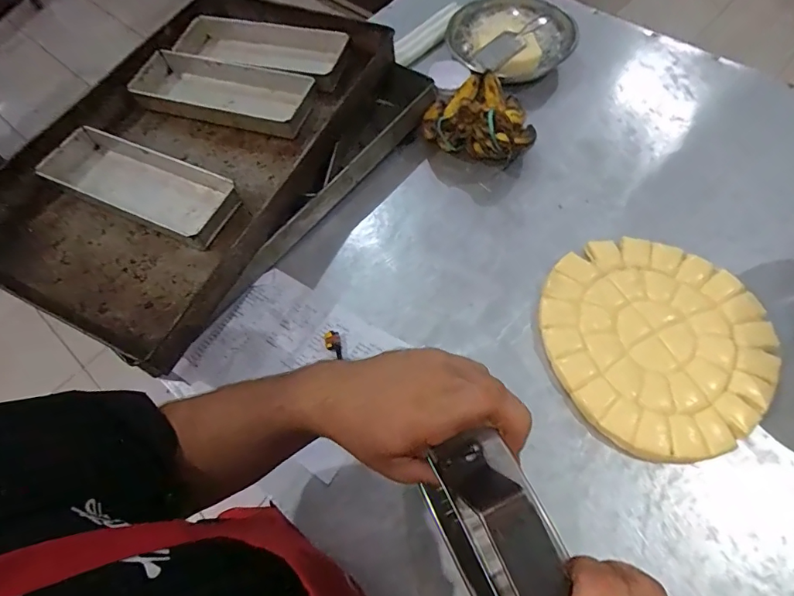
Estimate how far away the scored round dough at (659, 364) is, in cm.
63.1
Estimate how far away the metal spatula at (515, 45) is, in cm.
87.1
